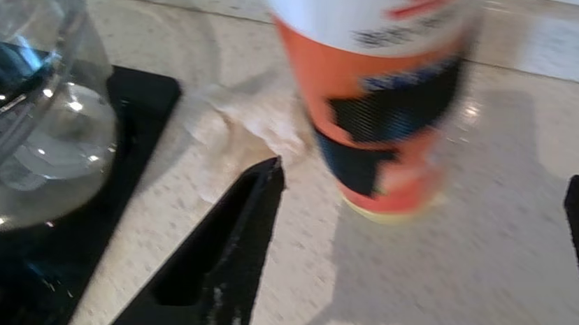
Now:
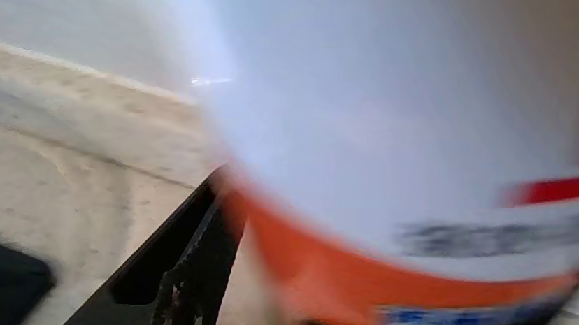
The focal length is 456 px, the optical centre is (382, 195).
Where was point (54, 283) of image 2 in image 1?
[182, 92]
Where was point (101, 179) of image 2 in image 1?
[190, 23]
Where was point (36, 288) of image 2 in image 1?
[171, 96]
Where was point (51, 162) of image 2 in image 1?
[151, 15]
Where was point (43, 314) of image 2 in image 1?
[181, 110]
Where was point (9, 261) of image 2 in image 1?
[148, 80]
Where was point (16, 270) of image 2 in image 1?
[155, 85]
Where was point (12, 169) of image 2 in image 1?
[126, 24]
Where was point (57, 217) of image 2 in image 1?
[168, 51]
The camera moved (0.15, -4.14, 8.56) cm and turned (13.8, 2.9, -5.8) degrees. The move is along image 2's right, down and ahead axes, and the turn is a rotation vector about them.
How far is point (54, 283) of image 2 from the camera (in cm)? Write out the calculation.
In image 1: (182, 92)
Lens distortion: small
Corrected for the turn = (182, 92) rotated by (-13.8, -2.9, 5.8) degrees = (166, 182)
Disparity in x = 166 - 54 = 112 px
Pixels from centre = 166 - 382 = -216 px
Depth = (focal length * move right - pixels from centre * move ahead) / disparity = (456 * 0.15 - (-216) * 8.56) / 112 = (68.4 - (-1848.96)) / 112 = 1917.36 / 112 = 17.1 cm
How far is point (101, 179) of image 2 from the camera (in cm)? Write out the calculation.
In image 1: (190, 23)
Lens distortion: small
Corrected for the turn = (190, 23) rotated by (-13.8, -2.9, 5.8) degrees = (188, 119)
Disparity in x = 188 - 101 = 87 px
Pixels from centre = 188 - 382 = -194 px
Depth = (focal length * move right - pixels from centre * move ahead) / disparity = (456 * 0.15 - (-194) * 8.56) / 87 = (68.4 - (-1660.64)) / 87 = 1729.04 / 87 = 19.9 cm
